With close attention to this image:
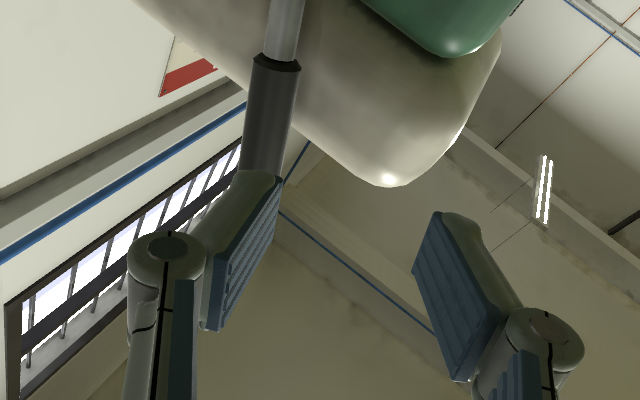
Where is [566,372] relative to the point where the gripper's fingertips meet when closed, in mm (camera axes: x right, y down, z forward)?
(40, 21, -38)

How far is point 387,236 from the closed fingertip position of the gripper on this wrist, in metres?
5.14

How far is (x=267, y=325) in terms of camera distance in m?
3.79

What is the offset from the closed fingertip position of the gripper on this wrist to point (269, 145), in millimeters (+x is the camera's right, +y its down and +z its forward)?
(-32, -38, 85)

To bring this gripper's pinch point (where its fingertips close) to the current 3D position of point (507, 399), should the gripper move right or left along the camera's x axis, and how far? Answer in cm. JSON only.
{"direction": "right", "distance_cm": 2.7}

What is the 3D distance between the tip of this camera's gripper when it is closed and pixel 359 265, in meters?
4.01

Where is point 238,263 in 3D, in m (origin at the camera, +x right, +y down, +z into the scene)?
(-0.018, 0.014, 0.102)

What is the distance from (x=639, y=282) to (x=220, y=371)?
636.9 cm

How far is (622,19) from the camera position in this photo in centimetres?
620.3

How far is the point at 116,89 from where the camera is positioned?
0.91 metres

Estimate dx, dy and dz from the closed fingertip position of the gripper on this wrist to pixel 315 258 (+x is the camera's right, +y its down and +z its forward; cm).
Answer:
(-5.1, 54.0, 415.2)

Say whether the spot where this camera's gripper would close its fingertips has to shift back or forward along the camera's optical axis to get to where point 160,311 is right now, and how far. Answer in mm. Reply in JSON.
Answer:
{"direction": "back", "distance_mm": 50}

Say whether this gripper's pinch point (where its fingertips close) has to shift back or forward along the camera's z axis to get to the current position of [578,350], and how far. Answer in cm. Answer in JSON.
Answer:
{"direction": "back", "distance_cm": 3.8}

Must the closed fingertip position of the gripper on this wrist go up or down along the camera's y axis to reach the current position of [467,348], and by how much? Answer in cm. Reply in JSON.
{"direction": "down", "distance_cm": 2.1}

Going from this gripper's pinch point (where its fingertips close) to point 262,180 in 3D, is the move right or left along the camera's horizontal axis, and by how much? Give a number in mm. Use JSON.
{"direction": "left", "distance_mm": 24}

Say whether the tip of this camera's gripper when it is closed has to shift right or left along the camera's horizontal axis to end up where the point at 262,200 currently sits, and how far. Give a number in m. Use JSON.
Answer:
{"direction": "left", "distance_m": 0.023}

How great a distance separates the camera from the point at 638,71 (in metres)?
6.42

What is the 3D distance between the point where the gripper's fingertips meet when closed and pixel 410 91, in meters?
0.11

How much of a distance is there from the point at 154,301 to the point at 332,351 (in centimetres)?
405.1
